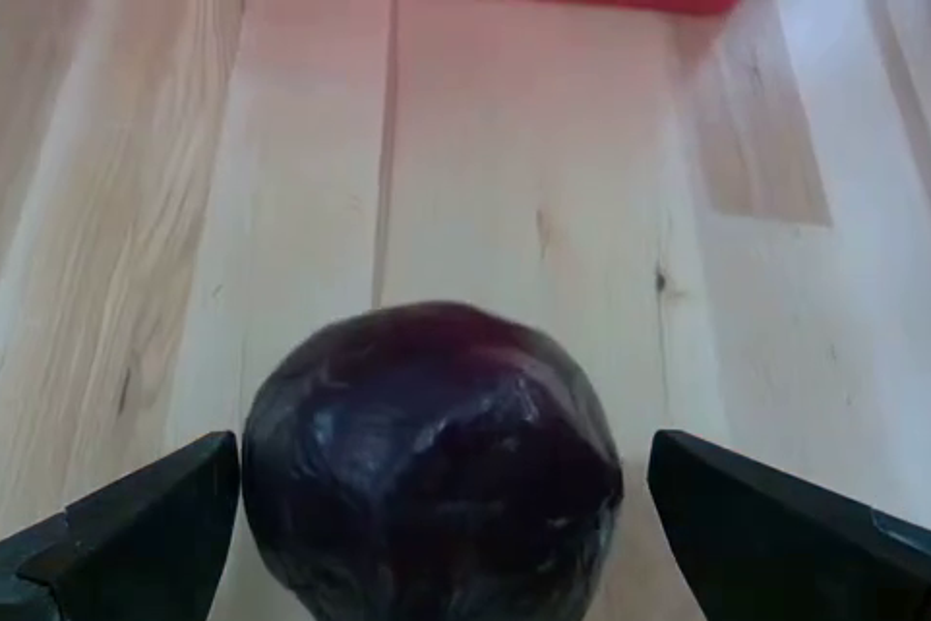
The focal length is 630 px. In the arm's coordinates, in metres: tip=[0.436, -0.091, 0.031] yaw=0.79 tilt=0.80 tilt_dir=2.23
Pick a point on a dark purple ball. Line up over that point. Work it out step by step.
Dark purple ball: at (430, 486)
Where the gripper would land: (445, 464)
Gap right in the picture ≈ -0.007 m
Gap up in the picture ≈ -0.008 m
Picture right, in the arm's axes = (cos(yaw), sin(yaw)) = (cos(0.79), sin(0.79)) = (0.704, 0.710)
Picture up, in the arm's axes = (-sin(yaw), cos(yaw)) = (-0.710, 0.704)
Move = gap right × picture right + gap up × picture up = -0.007 × (0.704, 0.710) + (-0.008) × (-0.710, 0.704) = (0.001, -0.011) m
Target = tip + move = (0.436, -0.091) + (0.001, -0.011) = (0.437, -0.102) m
Distance to move = √(0.001² + (-0.011)²) = 0.011 m
Already lined up (within 0.02 m)? 0.011 < 0.02, so yes
